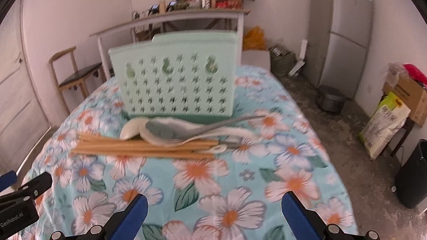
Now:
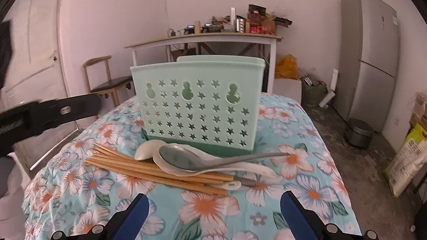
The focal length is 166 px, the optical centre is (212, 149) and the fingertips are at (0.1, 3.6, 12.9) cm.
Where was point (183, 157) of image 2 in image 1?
[168, 129]
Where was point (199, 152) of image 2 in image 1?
[182, 122]
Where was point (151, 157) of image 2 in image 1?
[138, 133]
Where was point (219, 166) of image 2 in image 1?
[203, 133]
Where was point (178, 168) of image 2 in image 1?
[165, 140]
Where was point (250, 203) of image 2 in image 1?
[237, 162]
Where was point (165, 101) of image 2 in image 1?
[145, 79]
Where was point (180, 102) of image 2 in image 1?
[160, 78]
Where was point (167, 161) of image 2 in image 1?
[154, 134]
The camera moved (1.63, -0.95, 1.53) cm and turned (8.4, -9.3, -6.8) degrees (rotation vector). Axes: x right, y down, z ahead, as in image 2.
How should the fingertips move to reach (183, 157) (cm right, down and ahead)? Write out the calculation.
In image 1: (168, 129)
Lens distortion: small
Without the rotation = (168, 129) rotated by (-8.4, 9.3, 6.8) degrees = (197, 150)
Shift in x = 197 − 183 = 14 px
Pixels from centre = 197 − 212 = -15 px
Depth = (focal length × move right − pixels from centre × move ahead) / shift = (166 × 1.63 − (-15) × 1.53) / 14 = (270.58 − (-22.95)) / 14 = 293.53 / 14 = 21.0 cm
Right of the camera = (x − centre x) × depth / focal length = (183 − 212) × 21.0 / 166 = -3.7 cm
Down from the camera = (y − centre y) × depth / focal length = (157 − 149) × 21.0 / 166 = 1.0 cm
From the fingertips = (right, down, depth) − fingertips = (-3.7, 1.0, 21.0) − (0.1, 3.6, 12.9) = (-3.8, -2.6, 8.1) cm
Would closing now pinch that exact spot? no
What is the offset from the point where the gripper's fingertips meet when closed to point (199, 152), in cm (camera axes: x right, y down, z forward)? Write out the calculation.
In image 1: (182, 122)
Lens distortion: small
Without the rotation = (182, 122) rotated by (-8.4, 9.3, 6.8) degrees = (211, 145)
Shift in x = 211 − 199 = 12 px
Pixels from centre = 211 − 212 = -1 px
Depth = (focal length × move right − pixels from centre × move ahead) / shift = (166 × 1.63 − (-1) × 1.53) / 12 = (270.58 − (-1.53)) / 12 = 272.11 / 12 = 22.7 cm
Right of the camera = (x − centre x) × depth / focal length = (199 − 212) × 22.7 / 166 = -1.8 cm
Down from the camera = (y − centre y) × depth / focal length = (152 − 149) × 22.7 / 166 = 0.4 cm
From the fingertips = (right, down, depth) − fingertips = (-1.8, 0.4, 22.7) − (0.1, 3.6, 12.9) = (-1.9, -3.2, 9.8) cm
Would closing now pinch that exact spot? no
